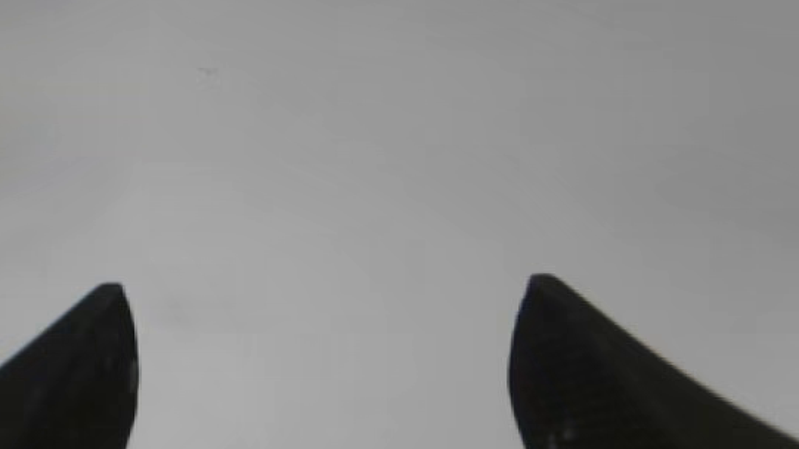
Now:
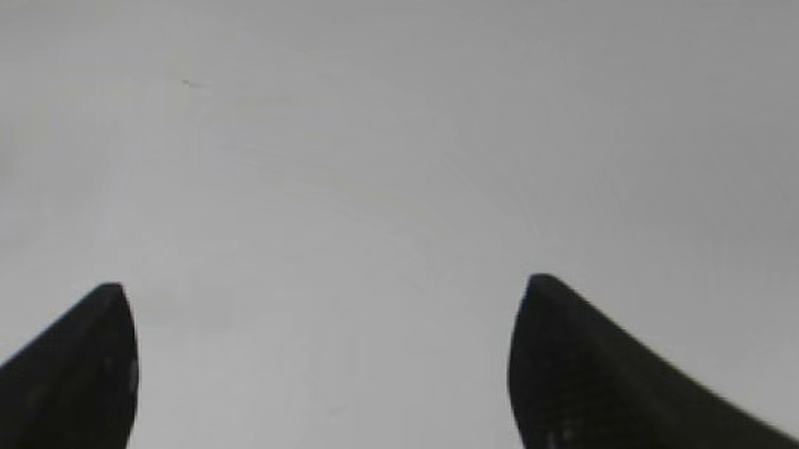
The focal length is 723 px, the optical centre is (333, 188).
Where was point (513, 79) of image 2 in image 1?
[540, 59]
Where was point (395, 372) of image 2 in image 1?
[417, 377]
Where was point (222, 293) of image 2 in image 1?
[239, 293]
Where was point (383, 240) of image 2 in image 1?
[404, 235]
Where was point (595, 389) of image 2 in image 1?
on the gripper
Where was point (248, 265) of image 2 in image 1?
[266, 263]
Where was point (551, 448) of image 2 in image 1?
on the gripper
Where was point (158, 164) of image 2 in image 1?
[172, 155]
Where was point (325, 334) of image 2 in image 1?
[345, 337]
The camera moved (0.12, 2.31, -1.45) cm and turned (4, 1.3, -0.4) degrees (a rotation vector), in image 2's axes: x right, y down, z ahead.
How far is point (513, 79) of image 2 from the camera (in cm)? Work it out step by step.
In image 1: (540, 59)
Lens distortion: small
Corrected for the turn = (540, 59) rotated by (-4, -1.3, 0.4) degrees = (521, 113)
Shift in y = 113 − 79 = 34 px
Pixels from centre = 113 − 188 = -75 px
Depth = (focal length × move down − pixels from centre × move ahead) ÷ shift = (723 × 2.31 − (-75) × (-1.45)) ÷ 34 = (1670.13 − 108.75) ÷ 34 = 1561.38 ÷ 34 = 45.9 cm
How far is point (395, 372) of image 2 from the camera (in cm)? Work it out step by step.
In image 1: (417, 377)
Lens distortion: small
Corrected for the turn = (417, 377) rotated by (-4, -1.3, 0.4) degrees = (400, 432)
Shift in y = 432 − 372 = 60 px
Pixels from centre = 432 − 188 = 244 px
Depth = (focal length × move down − pixels from centre × move ahead) ÷ shift = (723 × 2.31 − 244 × (-1.45)) ÷ 60 = (1670.13 − (-353.8)) ÷ 60 = 2023.93 ÷ 60 = 33.7 cm
